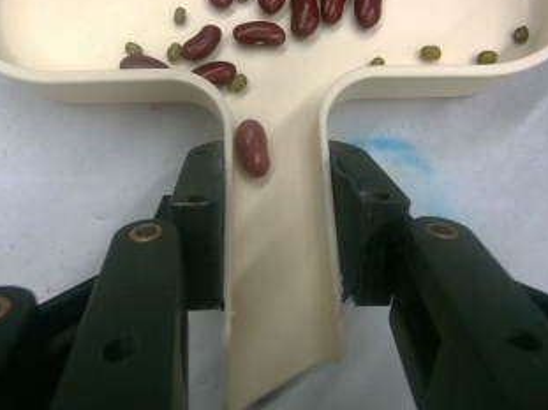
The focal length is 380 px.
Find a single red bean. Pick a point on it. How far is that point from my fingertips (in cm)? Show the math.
Where the fingertips would meet: at (270, 182), depth ≈ 10.8 cm
Single red bean: at (252, 146), depth ≈ 9.8 cm
Ahead = object depth − fingertip depth = 9.8 − 10.8 = -1.0 cm
Right of the fingertips ≈ -0.5 cm
Down from the fingertips ≈ -0.9 cm
Straight-line distance = √(ahead² + right² + down²) = √((-1.0)² + (-0.5)² + (-0.9)²) = 1.4 cm
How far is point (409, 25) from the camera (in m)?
0.110
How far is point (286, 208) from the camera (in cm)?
10.1
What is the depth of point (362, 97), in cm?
10.3
